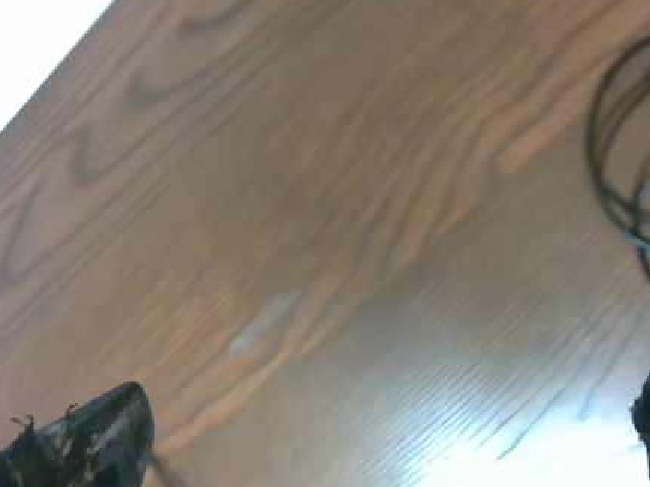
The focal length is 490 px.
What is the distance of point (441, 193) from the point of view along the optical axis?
14.79 inches

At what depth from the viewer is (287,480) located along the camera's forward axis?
0.43 metres

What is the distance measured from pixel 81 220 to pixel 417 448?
36.8 centimetres

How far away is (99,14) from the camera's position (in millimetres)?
461

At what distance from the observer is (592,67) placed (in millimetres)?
338

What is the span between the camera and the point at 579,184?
1.127ft

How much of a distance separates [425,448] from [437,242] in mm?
169

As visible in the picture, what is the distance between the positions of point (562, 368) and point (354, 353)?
16.5 centimetres

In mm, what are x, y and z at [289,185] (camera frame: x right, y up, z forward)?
(-29, 48, 415)

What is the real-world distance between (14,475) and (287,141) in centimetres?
36.6

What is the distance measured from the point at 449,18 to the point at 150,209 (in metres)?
0.30

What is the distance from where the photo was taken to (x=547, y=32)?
0.35 m

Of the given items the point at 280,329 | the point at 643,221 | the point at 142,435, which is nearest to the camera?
the point at 142,435

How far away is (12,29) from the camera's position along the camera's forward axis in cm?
42.5

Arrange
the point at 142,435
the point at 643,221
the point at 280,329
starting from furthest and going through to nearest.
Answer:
the point at 280,329 → the point at 643,221 → the point at 142,435

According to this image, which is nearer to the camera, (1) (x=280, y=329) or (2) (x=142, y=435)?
(2) (x=142, y=435)

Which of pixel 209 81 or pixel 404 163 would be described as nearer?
pixel 404 163

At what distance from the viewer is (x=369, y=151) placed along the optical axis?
1.287 feet

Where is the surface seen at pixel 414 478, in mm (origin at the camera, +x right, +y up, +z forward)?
(74, -195, 392)

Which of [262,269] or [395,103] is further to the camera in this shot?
[262,269]

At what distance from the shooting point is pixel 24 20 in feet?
1.39

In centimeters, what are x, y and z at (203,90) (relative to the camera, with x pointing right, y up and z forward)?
(-10.3, 13.3, 43.5)
